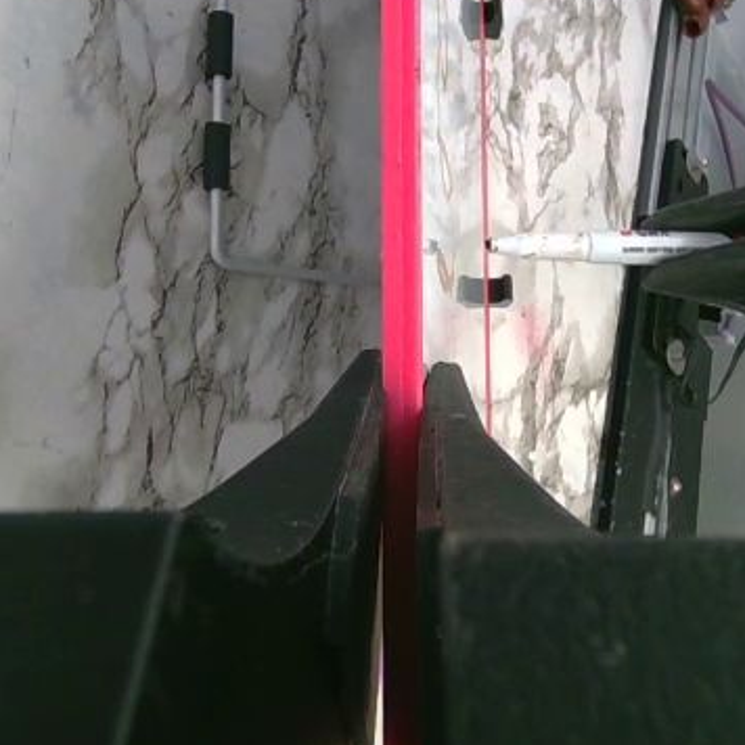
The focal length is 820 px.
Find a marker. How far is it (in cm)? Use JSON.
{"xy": [582, 247], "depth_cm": 23.8}
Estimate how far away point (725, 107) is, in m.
0.813
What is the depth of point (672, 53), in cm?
72.2
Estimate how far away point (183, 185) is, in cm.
31.3
